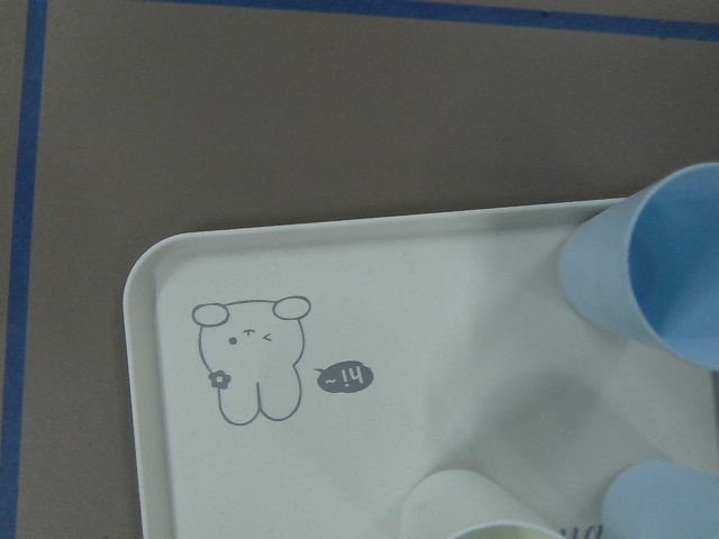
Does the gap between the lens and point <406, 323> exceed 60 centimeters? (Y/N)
N

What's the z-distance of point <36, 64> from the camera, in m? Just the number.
0.267

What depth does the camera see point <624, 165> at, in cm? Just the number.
27.8

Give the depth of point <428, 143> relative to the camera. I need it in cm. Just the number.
27.4

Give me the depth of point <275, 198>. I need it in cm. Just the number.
27.0

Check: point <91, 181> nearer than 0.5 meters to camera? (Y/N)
Y

